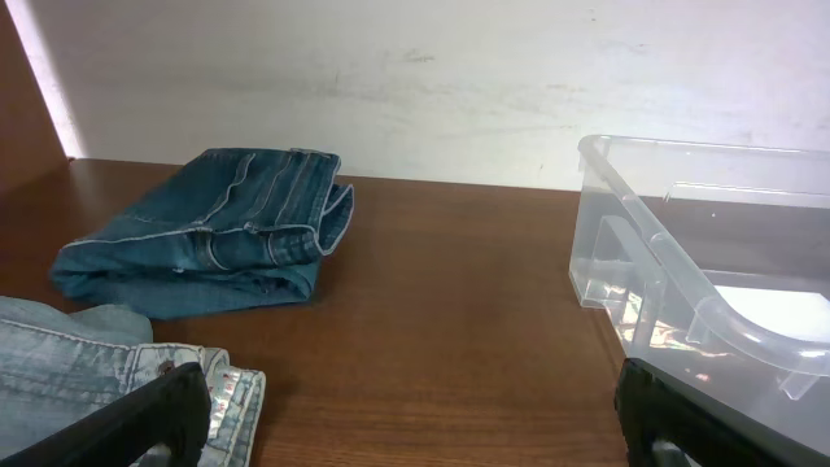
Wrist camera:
- In a straight line, how far is the blue garment seen at 217,245 from the fingertips? Reply in plain English.
- Estimated at 30.1 centimeters.
